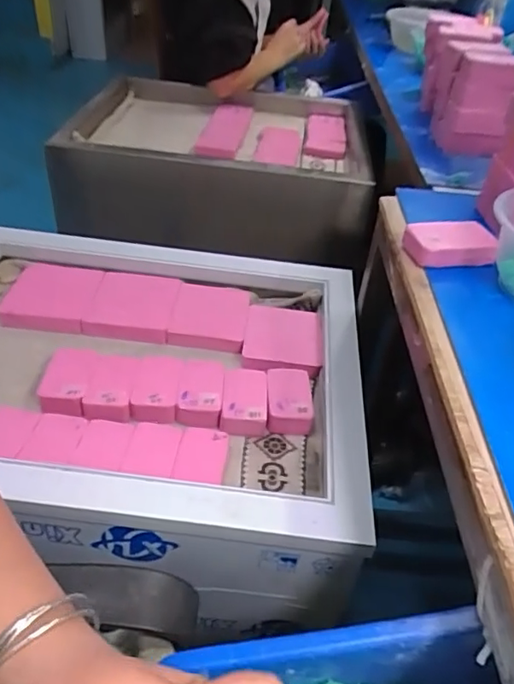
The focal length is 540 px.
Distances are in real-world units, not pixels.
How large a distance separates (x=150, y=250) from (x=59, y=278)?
0.416 ft

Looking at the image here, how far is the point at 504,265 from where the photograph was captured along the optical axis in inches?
17.21

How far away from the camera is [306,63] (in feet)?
4.076

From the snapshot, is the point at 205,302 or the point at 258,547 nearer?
the point at 258,547

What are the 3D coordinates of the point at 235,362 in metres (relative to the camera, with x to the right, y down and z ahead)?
(-0.025, 0.024, 0.615)

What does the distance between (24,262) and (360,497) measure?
52.6 centimetres

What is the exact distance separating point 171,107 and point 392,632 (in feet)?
3.368

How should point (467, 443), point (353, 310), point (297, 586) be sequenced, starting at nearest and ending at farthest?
point (467, 443)
point (297, 586)
point (353, 310)

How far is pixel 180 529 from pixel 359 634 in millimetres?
178

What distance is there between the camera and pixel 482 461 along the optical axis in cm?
30.5

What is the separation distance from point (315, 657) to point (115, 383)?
1.084ft

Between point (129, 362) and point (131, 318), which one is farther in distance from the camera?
point (131, 318)

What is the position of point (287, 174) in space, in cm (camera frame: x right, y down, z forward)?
(4.5, -24.9, 80.2)

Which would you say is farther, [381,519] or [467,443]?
[381,519]

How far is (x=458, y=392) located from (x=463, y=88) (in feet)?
1.491

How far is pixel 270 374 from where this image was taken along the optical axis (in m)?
0.590

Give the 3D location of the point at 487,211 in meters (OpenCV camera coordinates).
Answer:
(0.226, -0.128, 0.530)

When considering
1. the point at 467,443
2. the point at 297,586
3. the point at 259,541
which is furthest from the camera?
the point at 297,586

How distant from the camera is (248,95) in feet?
3.524

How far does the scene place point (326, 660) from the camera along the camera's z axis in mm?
308

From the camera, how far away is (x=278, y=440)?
0.554 metres

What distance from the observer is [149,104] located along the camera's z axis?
1078 mm

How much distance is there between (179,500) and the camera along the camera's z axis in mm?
441
